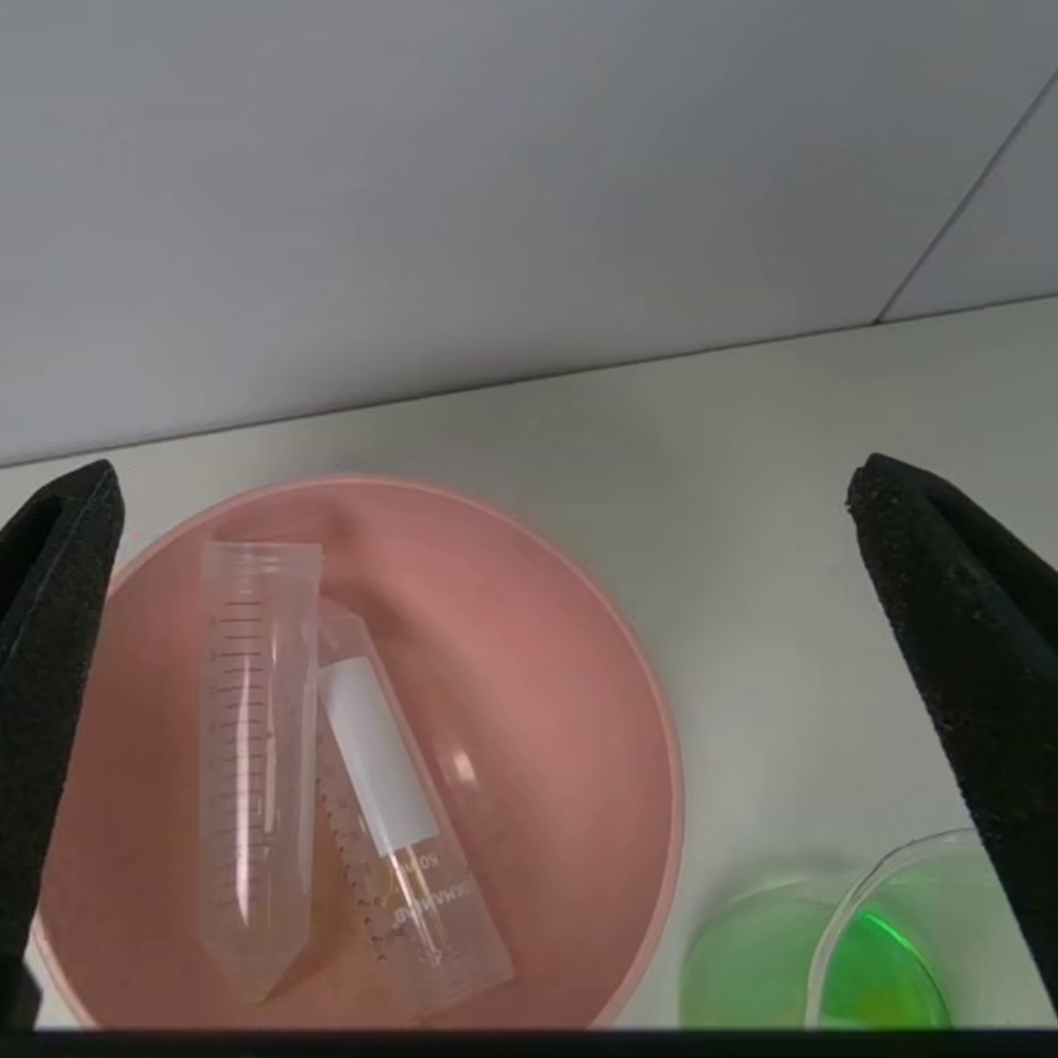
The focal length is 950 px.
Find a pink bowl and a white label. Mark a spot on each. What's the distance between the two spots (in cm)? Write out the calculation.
Pink bowl: at (520, 678), depth ≈ 26.2 cm
White label: at (378, 761), depth ≈ 25.8 cm
Difference in the image plane ≈ 4.5 cm
Depth difference = 26.2 − 25.8 = 0.4 cm
Total distance = √(difference in the image plane² + depth difference²) = √(4.5² + 0.4²) = 4.5 cm
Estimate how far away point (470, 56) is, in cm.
21.3
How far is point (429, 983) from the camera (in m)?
0.233
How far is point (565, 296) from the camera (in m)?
0.305
